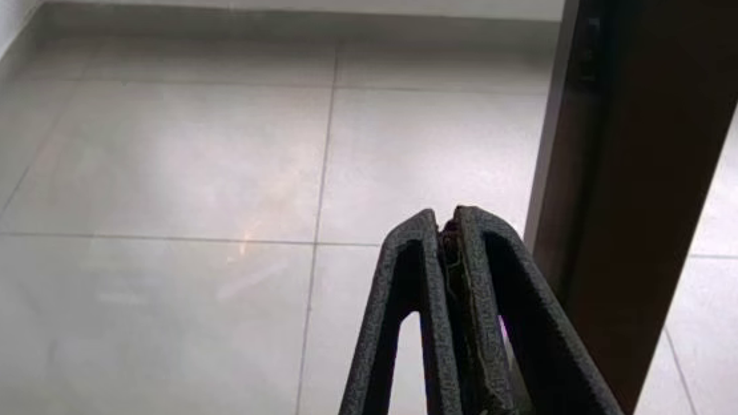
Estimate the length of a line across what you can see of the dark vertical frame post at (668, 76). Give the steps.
True size: about 12.2 cm
Opposite edges: (561, 41), (737, 99)
Size in pixels = sqrt((737 - 561)^2 + (99 - 41)^2) = 185 px
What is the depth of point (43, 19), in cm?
217.6
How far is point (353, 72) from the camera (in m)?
2.053
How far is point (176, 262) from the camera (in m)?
1.547
